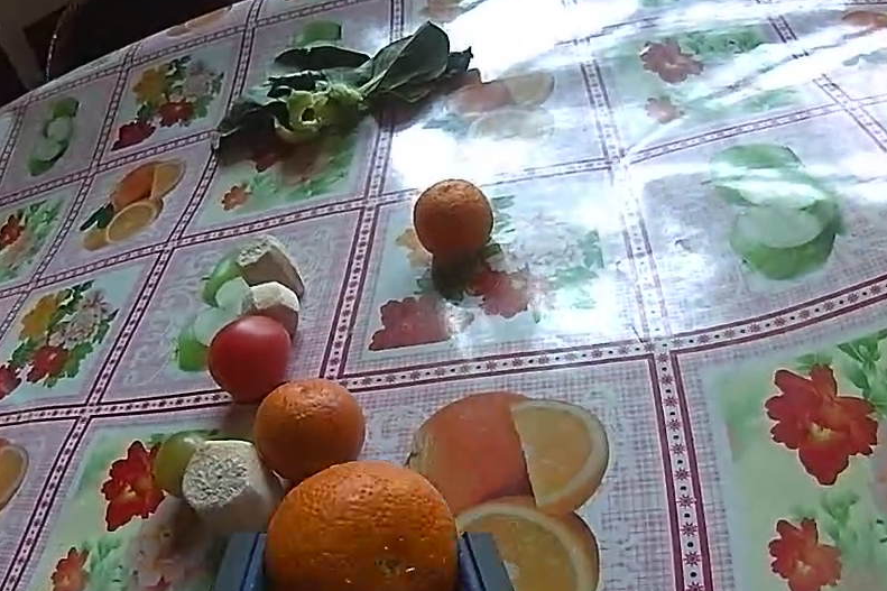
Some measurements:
Would a rightward swipe starting at the tomato near 248,354, as seen by the camera, head toward the round orange fruit near 453,218?
yes
If the round orange fruit near 453,218 is towed to the right on screen, is it being pulled toward the tomato near 248,354?
no
